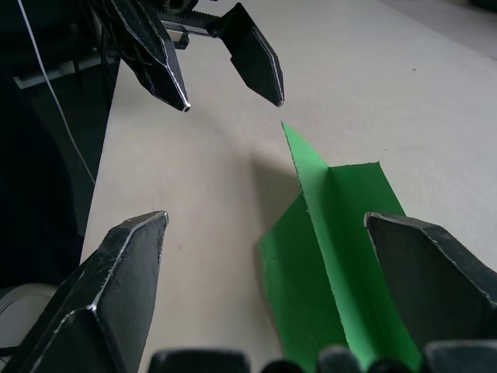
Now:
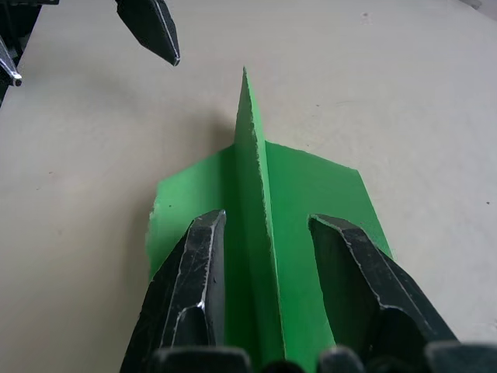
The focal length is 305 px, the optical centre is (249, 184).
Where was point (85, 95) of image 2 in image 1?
[175, 126]
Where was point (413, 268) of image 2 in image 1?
hidden
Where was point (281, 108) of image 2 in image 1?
[352, 150]
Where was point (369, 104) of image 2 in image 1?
[431, 151]
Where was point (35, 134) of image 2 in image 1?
[136, 159]
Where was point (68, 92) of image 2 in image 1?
[159, 123]
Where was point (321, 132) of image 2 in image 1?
[391, 174]
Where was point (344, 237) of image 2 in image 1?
on the gripper
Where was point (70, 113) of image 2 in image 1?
[163, 142]
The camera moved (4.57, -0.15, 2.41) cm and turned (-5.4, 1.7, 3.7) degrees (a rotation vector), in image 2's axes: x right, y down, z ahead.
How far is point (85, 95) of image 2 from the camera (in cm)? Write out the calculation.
Same point in image 1: (175, 126)
Lens distortion: small
Without the rotation = (175, 126) rotated by (5.4, -1.7, -3.7) degrees = (159, 100)
Shift in x = 159 - 85 = 74 px
Pixels from centre = 159 - 249 = -90 px
Depth = (focal length × move right - pixels from centre × move ahead) / shift = (305 × 4.57 - (-90) × 2.41) / 74 = (1393.85 - (-216.9)) / 74 = 1610.75 / 74 = 21.8 cm
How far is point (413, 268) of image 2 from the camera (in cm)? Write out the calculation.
Same point in image 1: hidden, so can't triangulate
Depth ≈ 12.3 cm
